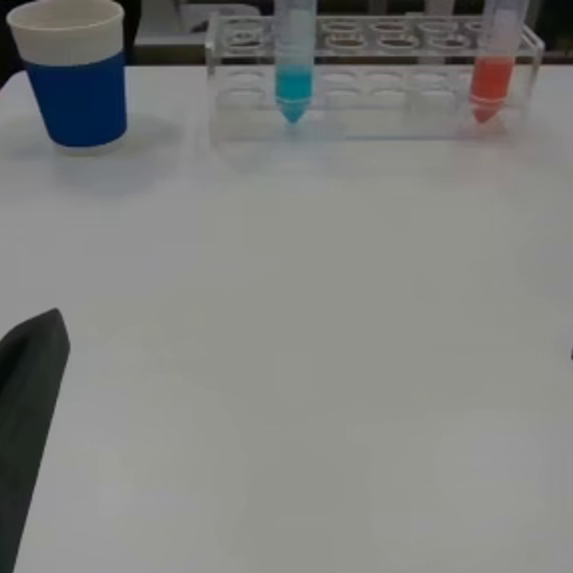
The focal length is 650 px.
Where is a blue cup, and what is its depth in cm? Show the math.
Position in the image: (69, 37)
Edge pixels: (28, 78), (122, 76)
Span in pixels = √((122 - 28)² + (78 - 76)²) = 94 px
Actual span ≈ 6.4 cm
Depth = focal length × actual span / span in pixels = 650 × 6.4 / 94 = 44.3 cm
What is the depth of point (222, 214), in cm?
42.6
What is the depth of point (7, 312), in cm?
35.5
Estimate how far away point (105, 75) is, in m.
0.453
